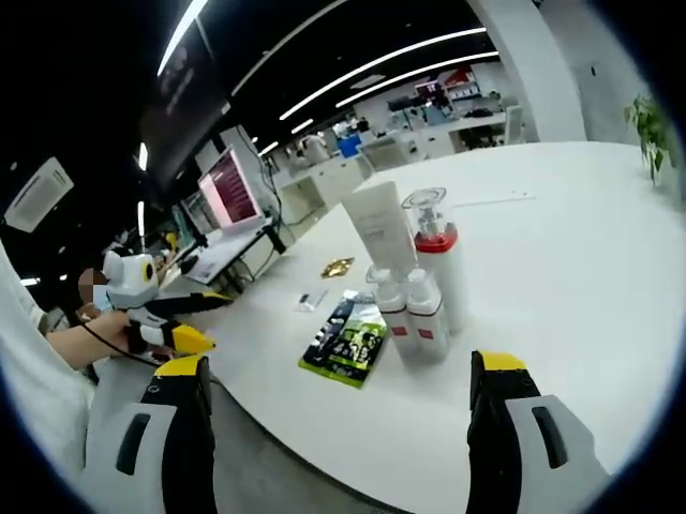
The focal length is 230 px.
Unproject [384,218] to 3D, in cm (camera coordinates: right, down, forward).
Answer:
(4.3, -3.7, 21.1)

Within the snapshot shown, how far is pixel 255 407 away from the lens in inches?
10.41

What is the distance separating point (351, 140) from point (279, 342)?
2798mm

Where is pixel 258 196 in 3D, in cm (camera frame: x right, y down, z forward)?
(-22.9, -17.6, 60.4)

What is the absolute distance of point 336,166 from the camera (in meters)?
2.76

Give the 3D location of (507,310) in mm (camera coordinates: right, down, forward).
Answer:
(210, 65, 221)

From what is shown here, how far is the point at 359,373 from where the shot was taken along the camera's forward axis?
254mm

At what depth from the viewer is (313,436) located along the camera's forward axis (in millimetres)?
200

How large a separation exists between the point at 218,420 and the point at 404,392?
11.56 inches

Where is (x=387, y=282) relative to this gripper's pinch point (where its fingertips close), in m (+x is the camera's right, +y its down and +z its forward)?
(0.032, -0.034, 0.072)

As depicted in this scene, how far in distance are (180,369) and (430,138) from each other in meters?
2.52

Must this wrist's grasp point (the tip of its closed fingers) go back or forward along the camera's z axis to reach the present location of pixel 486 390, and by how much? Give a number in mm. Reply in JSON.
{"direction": "back", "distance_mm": 63}

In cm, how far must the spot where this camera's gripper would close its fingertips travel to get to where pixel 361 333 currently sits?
18.8

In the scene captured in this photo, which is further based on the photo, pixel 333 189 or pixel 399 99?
pixel 399 99

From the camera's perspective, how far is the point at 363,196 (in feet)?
0.69

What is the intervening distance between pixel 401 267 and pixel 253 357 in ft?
1.02

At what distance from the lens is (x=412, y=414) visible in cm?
18.2

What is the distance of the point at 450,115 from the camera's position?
2.70m

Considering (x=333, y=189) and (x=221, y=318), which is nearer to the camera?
(x=221, y=318)

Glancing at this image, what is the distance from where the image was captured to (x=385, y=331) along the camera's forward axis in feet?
0.96

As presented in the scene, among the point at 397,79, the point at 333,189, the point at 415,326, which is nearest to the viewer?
the point at 415,326

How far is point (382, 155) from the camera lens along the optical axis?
1.96 metres

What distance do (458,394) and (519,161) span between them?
2.622 ft

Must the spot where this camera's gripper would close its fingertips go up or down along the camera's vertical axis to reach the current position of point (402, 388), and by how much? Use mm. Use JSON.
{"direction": "down", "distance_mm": 88}

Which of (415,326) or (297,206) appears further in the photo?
(297,206)

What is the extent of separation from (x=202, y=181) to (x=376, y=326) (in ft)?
2.59

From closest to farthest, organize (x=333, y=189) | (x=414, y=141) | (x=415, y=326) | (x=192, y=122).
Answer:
(x=415, y=326), (x=192, y=122), (x=414, y=141), (x=333, y=189)
